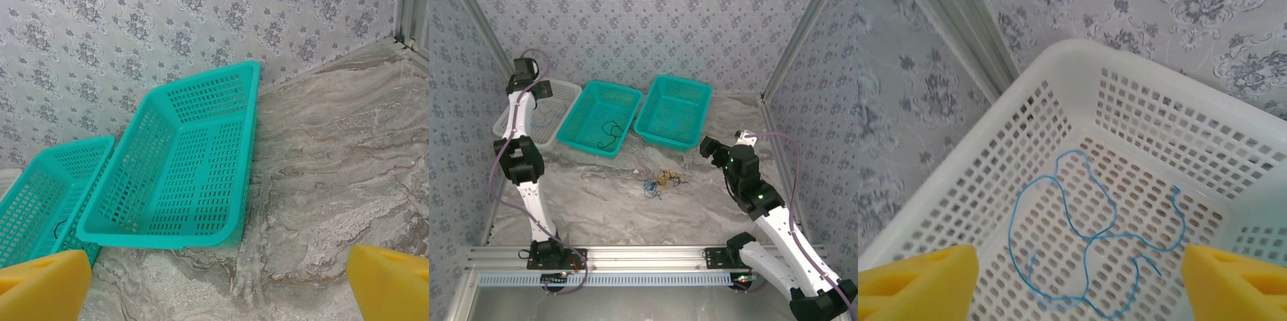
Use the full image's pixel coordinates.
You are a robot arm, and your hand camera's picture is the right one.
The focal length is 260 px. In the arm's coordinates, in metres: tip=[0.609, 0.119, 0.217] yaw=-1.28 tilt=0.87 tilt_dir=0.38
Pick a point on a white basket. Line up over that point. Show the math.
White basket: pixel (1059, 56)
Spot straight below the gripper: (1100, 270)
Offset right in the picture ≈ -0.026 m
Offset up in the picture ≈ 0.176 m
Picture right, in the arm's axes = (cos(yaw), sin(yaw)) = (cos(-1.28), sin(-1.28)) = (0.287, -0.958)
Picture up, in the arm's axes = (-sin(yaw), cos(yaw)) = (0.958, 0.287)
Move = offset right × picture right + offset up × picture up = -0.026 × (0.287, -0.958) + 0.176 × (0.958, 0.287) = (0.161, 0.075) m
Goal = tip + move = (0.609, 0.119) + (0.161, 0.075) = (0.770, 0.194) m
Length of the move = √(0.161² + 0.075²) = 0.178 m
Lined up before moving (within 0.02 m)? 0.178 ≥ 0.02, so no
